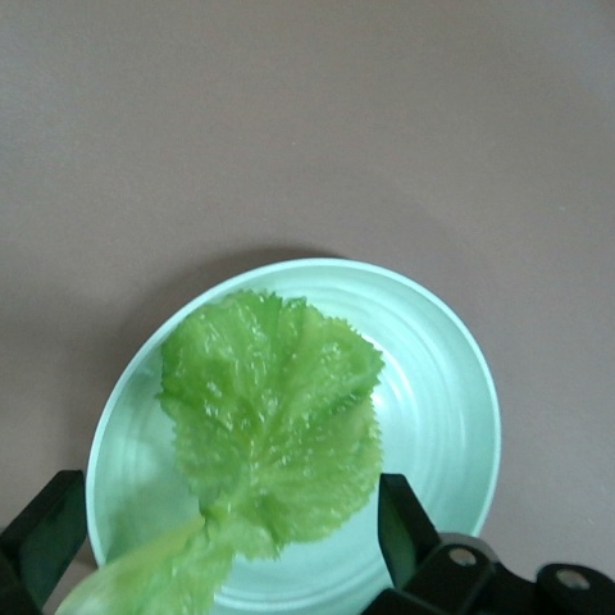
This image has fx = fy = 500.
After a 4 centimetres push forward along its pointing axis, is the end effector still shy of the plate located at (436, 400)? (yes/no)
Answer:
Yes
Shift the hand to face the plate: how much over and up or down? (in cm)
Answer:
9.9 right, 1.0 up
